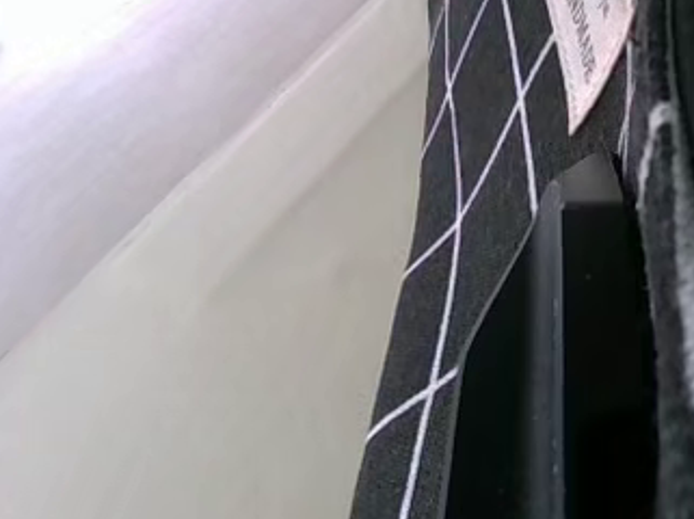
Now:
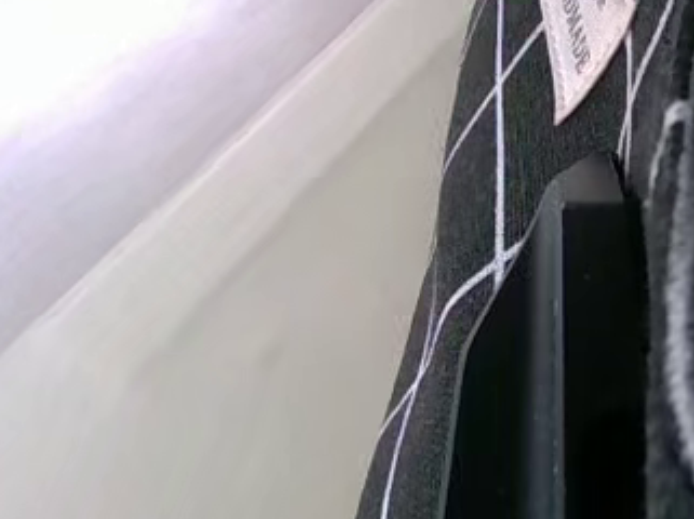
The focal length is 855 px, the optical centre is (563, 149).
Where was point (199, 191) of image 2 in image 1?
[264, 128]
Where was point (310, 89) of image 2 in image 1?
[365, 32]
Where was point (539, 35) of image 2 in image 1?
moved
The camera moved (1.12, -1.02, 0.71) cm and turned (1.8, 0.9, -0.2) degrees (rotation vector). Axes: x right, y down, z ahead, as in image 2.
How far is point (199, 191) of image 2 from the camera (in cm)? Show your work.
In image 1: (264, 128)
Lens distortion: small
With the camera's turn undone = (264, 128) rotated by (-1.8, -0.9, 0.2) degrees = (249, 154)
Disparity in x = 249 − 199 = 50 px
Pixels from centre = 249 − 563 = -314 px
Depth = (focal length × move right − pixels from centre × move ahead) / disparity = (855 × 1.12 − (-314) × 0.71) / 50 = (957.6 − (-222.94)) / 50 = 1180.54 / 50 = 23.6 cm
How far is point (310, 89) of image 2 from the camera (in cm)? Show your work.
In image 1: (365, 32)
Lens distortion: small
With the camera's turn undone = (365, 32) rotated by (-1.8, -0.9, 0.2) degrees = (352, 58)
Disparity in x = 352 − 310 = 42 px
Pixels from centre = 352 − 563 = -211 px
Depth = (focal length × move right − pixels from centre × move ahead) / disparity = (855 × 1.12 − (-211) × 0.71) / 42 = (957.6 − (-149.81)) / 42 = 1107.41 / 42 = 26.4 cm
